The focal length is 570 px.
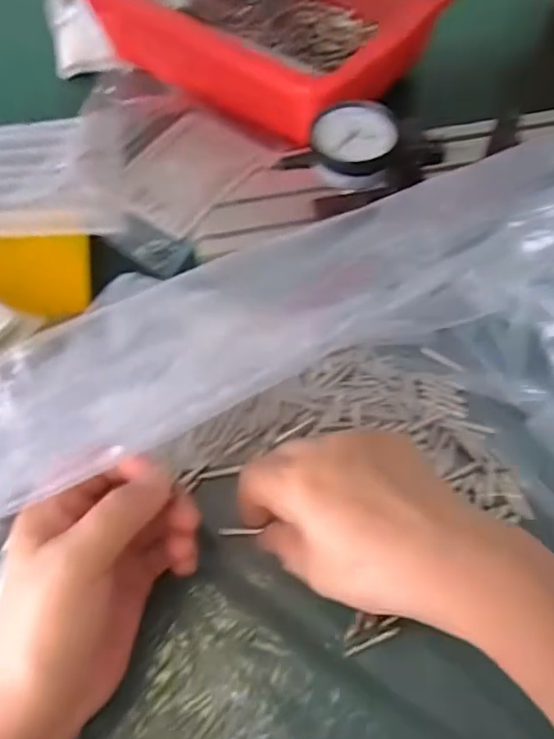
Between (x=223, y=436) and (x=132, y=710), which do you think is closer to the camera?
(x=132, y=710)

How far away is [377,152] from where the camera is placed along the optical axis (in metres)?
0.35

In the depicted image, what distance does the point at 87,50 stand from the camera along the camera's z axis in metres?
0.55

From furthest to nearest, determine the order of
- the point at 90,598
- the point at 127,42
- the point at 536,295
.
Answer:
the point at 127,42, the point at 536,295, the point at 90,598

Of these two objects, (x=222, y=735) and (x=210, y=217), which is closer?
(x=222, y=735)

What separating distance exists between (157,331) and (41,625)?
16.9 cm

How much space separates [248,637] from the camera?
0.979 ft

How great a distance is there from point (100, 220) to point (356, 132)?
8.04 inches

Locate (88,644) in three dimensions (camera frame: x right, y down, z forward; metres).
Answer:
(-0.081, 0.117, 0.242)

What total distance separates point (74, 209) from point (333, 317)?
0.23 m

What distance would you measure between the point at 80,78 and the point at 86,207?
7.86 inches

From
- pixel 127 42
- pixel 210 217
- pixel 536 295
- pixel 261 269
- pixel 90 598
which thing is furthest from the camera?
pixel 127 42

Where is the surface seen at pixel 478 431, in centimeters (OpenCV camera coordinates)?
(12.4, 3.8, 34.9)

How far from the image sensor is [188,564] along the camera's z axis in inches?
11.31

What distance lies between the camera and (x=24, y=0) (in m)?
0.81

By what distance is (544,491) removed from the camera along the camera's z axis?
323 millimetres

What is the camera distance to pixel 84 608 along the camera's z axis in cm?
23.8

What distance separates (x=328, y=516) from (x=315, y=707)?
10.6 centimetres

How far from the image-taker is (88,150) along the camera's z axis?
43.4 centimetres

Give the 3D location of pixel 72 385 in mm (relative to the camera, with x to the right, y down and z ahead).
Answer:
(-116, 9, 321)

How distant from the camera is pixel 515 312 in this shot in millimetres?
285

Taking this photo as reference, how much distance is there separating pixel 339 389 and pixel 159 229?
0.578 feet

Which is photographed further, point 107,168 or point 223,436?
point 107,168
